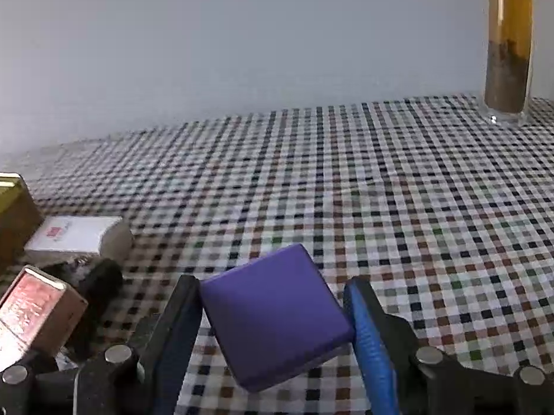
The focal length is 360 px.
Quick one: depth of the purple block? (Unit: centimeters)

approximately 10.2 centimeters

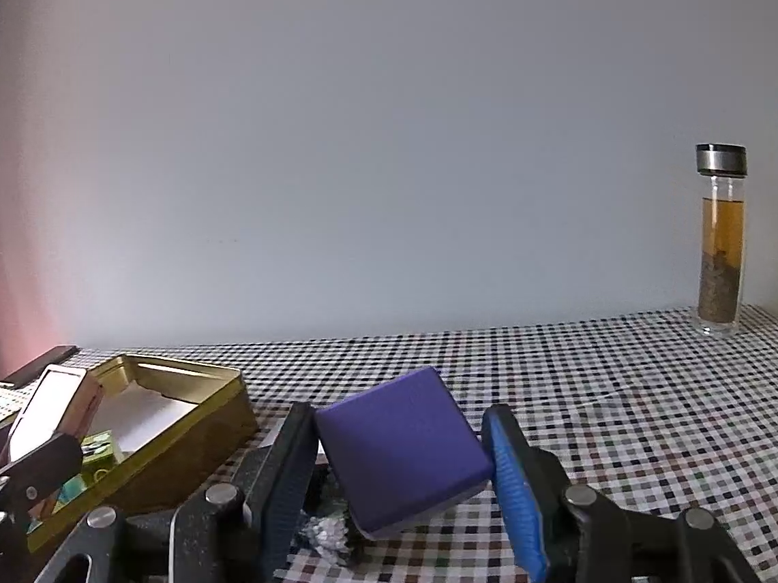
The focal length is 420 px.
Quick one: depth of the purple block? (Unit: centimeters)

approximately 10.1 centimeters

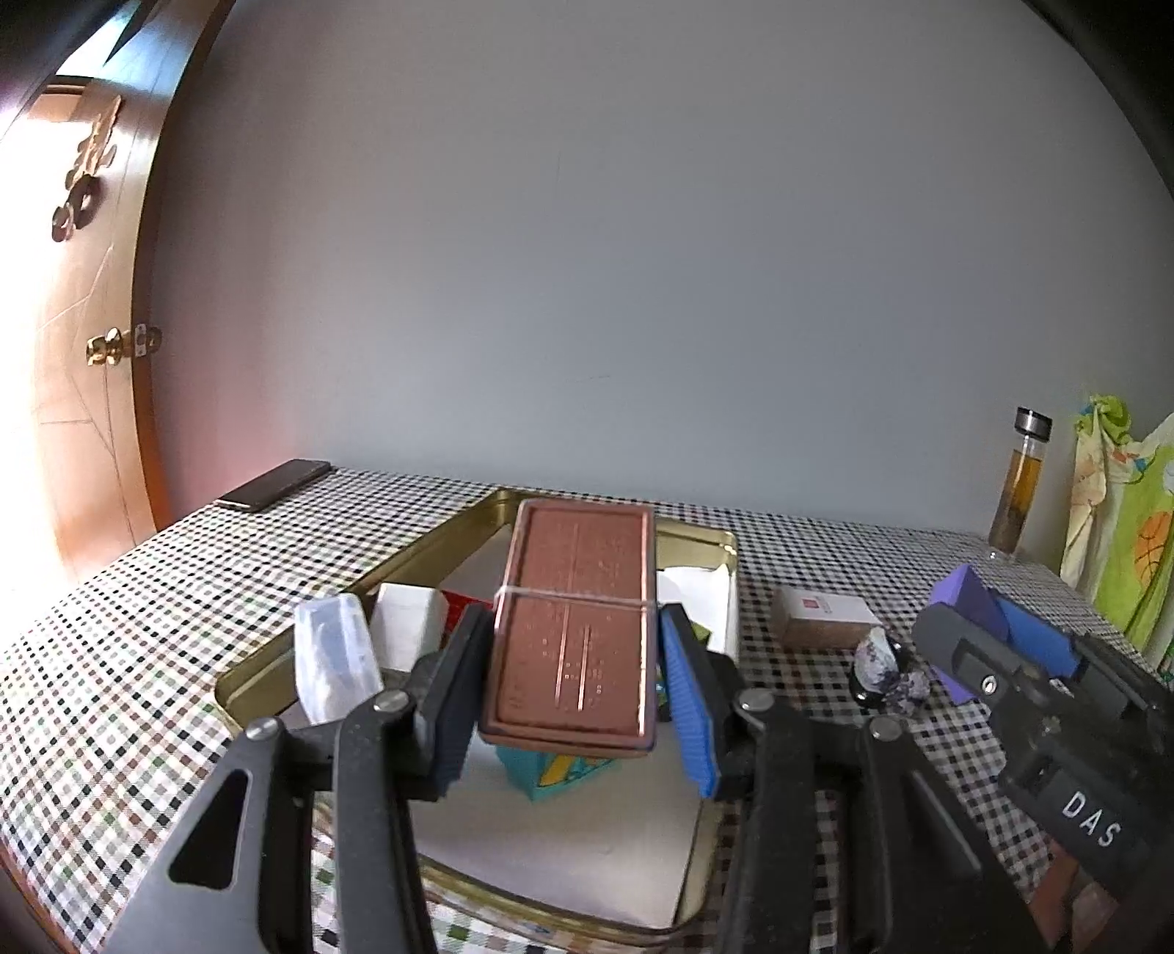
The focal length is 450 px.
Quick one: depth of the brown case? (Unit: centimeters)

approximately 10.3 centimeters

